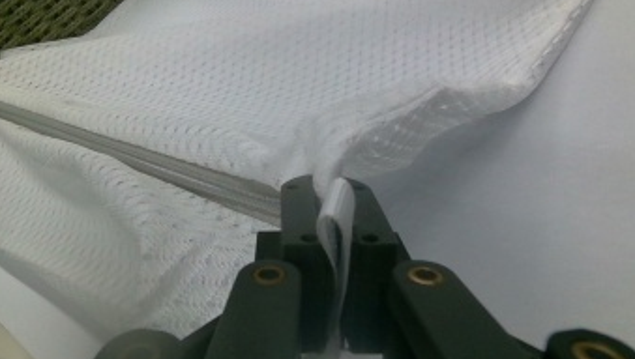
(1) Next, the distance between the point at column 201, row 230 and the bag at pixel column 336, row 206.
(a) 0.06 metres
(b) 0.11 metres
Solution: b
(2) Has the bag at pixel column 336, row 206 got more than 0.04 metres of space between it and the camera?
(a) Yes
(b) No
Solution: a
(3) how far apart the point at column 70, row 10 and the point at column 600, row 283
(a) 0.43 metres
(b) 0.24 metres
(c) 0.14 metres
Solution: a
(4) i need the depth for the point at column 291, row 264
(a) 0.07 metres
(b) 0.15 metres
(c) 0.30 metres
Solution: a
(5) Say the depth of the point at column 532, row 70.
(a) 0.11 metres
(b) 0.22 metres
(c) 0.08 metres
(d) 0.15 metres
Solution: b
